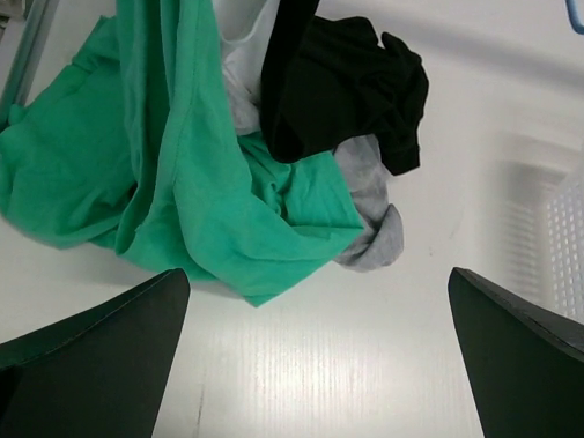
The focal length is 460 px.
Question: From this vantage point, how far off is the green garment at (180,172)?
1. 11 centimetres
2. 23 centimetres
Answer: 2

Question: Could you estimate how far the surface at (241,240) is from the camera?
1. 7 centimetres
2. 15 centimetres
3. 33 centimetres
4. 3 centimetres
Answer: 3

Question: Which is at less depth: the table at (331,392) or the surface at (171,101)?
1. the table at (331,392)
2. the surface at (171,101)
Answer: 2

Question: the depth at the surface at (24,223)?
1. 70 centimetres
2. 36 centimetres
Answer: 2

